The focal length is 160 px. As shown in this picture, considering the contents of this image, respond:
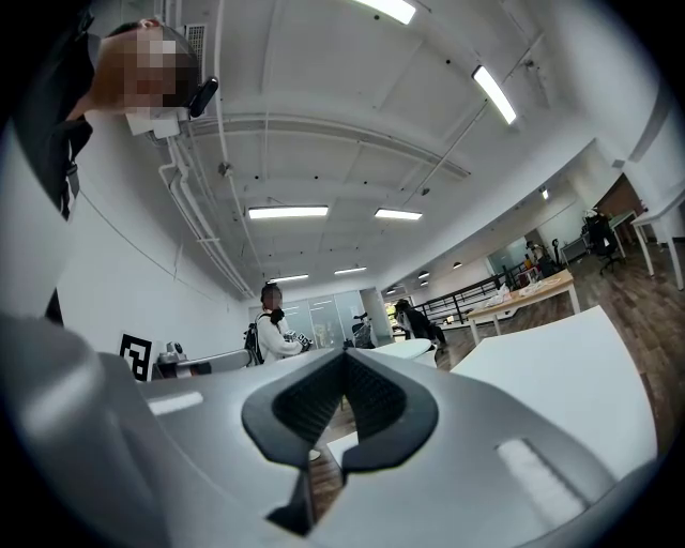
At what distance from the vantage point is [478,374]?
0.367 metres

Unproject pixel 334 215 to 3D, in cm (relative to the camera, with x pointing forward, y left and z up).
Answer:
(377.4, 26.2, 132.2)

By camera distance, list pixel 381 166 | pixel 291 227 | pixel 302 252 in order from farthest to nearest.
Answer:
pixel 302 252 > pixel 291 227 > pixel 381 166

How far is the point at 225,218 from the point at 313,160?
2.244m

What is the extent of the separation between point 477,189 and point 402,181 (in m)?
1.751

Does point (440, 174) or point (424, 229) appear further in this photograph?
point (424, 229)

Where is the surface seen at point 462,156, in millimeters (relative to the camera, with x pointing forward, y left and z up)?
(2415, -2333, 2267)

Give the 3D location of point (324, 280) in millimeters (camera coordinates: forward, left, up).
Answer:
(6191, 790, -393)

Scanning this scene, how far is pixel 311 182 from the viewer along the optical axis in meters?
2.679

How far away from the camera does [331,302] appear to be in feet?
19.615

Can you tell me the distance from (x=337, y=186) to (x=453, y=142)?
231.8 cm

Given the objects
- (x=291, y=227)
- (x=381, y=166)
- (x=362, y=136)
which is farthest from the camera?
(x=291, y=227)

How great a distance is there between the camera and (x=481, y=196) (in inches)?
109.07

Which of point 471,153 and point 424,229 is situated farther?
point 424,229

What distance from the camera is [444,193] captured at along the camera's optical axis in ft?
11.682

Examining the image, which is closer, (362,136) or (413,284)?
(362,136)

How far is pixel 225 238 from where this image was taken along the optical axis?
3.336 metres

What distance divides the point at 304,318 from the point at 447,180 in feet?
19.541

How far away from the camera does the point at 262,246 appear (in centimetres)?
423.3

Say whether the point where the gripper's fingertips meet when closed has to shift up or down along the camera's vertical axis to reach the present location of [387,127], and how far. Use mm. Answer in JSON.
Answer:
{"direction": "up", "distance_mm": 2081}

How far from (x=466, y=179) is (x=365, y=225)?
2841mm

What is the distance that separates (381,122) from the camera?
174.6 centimetres

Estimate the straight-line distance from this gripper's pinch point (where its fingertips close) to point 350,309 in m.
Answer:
6.047

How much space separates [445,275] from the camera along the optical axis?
5801 mm

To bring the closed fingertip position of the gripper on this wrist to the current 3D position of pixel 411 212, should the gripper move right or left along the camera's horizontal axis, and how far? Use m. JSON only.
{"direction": "right", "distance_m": 1.330}

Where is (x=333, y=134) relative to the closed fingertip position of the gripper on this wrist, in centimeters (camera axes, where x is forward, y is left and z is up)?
(167.9, 15.3, 186.7)

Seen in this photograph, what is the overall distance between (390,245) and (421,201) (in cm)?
229.0
